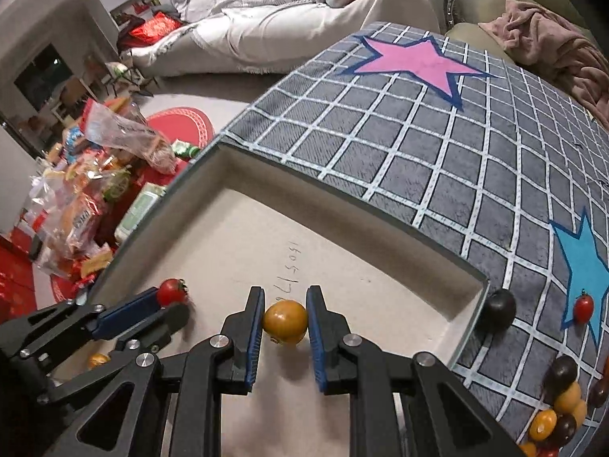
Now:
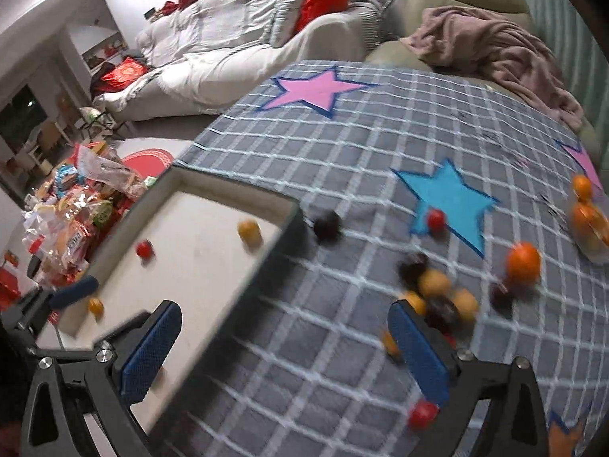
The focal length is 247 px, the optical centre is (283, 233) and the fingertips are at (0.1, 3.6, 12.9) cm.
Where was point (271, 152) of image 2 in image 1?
[387, 144]
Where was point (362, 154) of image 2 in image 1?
[515, 182]
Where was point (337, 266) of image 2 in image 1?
[493, 372]
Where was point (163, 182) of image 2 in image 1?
[206, 166]
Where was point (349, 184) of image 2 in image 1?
[508, 232]
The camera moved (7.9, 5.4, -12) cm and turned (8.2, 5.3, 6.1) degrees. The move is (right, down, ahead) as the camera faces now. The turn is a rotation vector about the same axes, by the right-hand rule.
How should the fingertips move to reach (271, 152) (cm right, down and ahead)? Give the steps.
Same point in image 1: (387, 144)
Lens distortion: too large to triangulate
Depth by eye ≈ 31.7 cm
Right of the camera ≈ -1.6 cm
Down from the camera ≈ -10.8 cm
From the fingertips = (right, down, depth) - fingertips = (-1.6, -10.8, 31.7) - (0.1, 3.6, 12.9) = (-1.7, -14.4, 18.8) cm
Between the fingers? no
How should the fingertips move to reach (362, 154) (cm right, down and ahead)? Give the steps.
Same point in image 1: (515, 182)
Lens distortion: too large to triangulate
Depth by eye ≈ 27.6 cm
Right of the camera ≈ 9.5 cm
Down from the camera ≈ -9.5 cm
From the fingertips = (right, down, depth) - fingertips = (9.5, -9.5, 27.6) - (0.1, 3.6, 12.9) = (9.4, -13.1, 14.7) cm
Between the fingers? no
